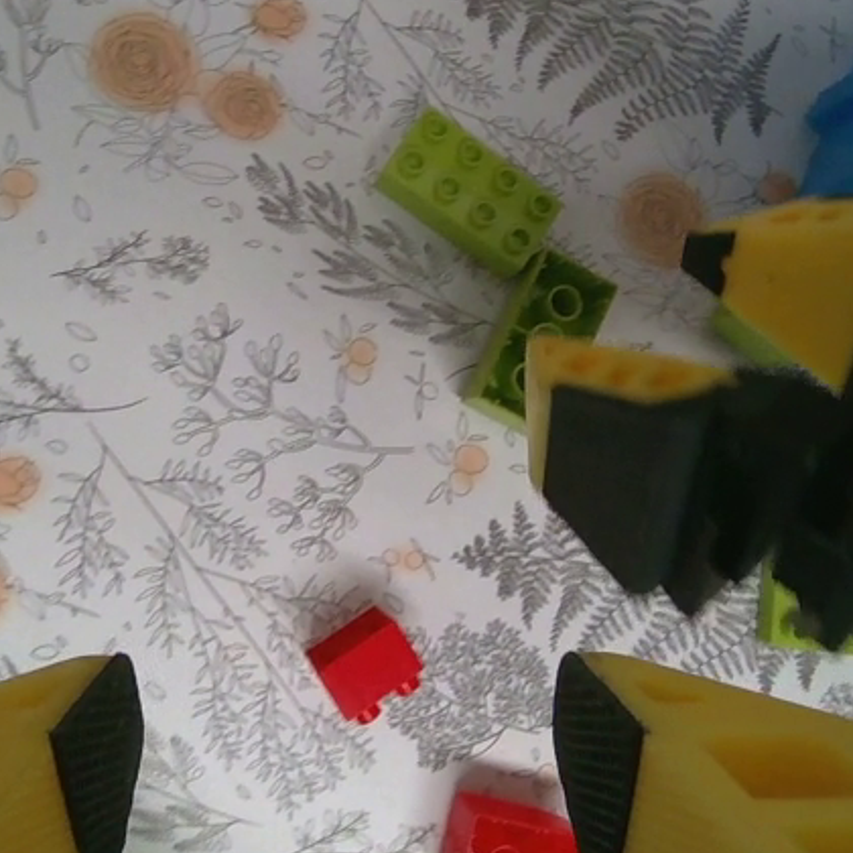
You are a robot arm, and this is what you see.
(1) Can the hand, opened 0.01 meters, get around the small red brick at column 362, row 661?
Solution: No.
(2) Depth of the small red brick at column 362, row 661 from the viewer? (in m)
Solution: 0.257 meters.
(3) dist the larger red brick at column 508, row 847 to the small red brick at column 362, row 661? (in m)
Solution: 0.085 meters.
